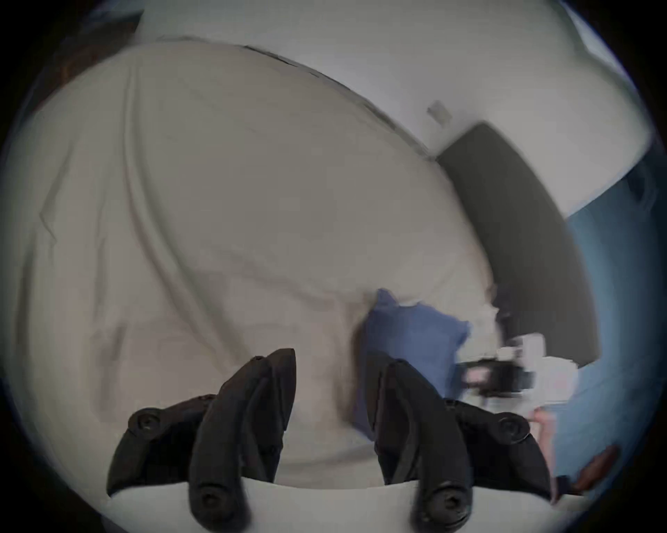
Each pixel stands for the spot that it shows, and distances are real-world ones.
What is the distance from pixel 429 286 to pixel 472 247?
598 millimetres

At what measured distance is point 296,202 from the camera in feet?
0.749

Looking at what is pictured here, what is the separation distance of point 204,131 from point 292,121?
6.96 inches

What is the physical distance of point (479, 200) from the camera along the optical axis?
889 millimetres

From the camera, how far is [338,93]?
0.563 metres

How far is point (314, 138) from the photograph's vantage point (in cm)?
31.1

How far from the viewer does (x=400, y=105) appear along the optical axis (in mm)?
861

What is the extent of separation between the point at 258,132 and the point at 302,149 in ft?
0.251

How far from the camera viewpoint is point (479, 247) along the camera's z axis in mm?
856

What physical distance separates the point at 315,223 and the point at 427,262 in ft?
0.881

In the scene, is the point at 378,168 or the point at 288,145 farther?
the point at 378,168

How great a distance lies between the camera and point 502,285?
27.78 inches

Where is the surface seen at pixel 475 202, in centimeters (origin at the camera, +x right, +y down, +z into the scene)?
(82.0, -37.9, 91.5)

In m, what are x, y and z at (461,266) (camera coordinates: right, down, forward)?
(0.398, -0.003, 0.535)

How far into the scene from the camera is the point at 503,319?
2.143ft

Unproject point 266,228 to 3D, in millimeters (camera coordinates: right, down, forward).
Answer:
(-69, -40, 193)

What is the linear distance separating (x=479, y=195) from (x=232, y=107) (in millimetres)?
1223

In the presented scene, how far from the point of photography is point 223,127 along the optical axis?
0.661 ft

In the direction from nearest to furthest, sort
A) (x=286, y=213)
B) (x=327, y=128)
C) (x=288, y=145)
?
(x=286, y=213) < (x=288, y=145) < (x=327, y=128)

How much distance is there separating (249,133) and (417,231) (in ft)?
1.228

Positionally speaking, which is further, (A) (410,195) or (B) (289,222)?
(A) (410,195)

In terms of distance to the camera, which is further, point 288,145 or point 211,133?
point 288,145

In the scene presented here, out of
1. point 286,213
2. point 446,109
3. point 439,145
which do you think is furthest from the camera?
point 439,145
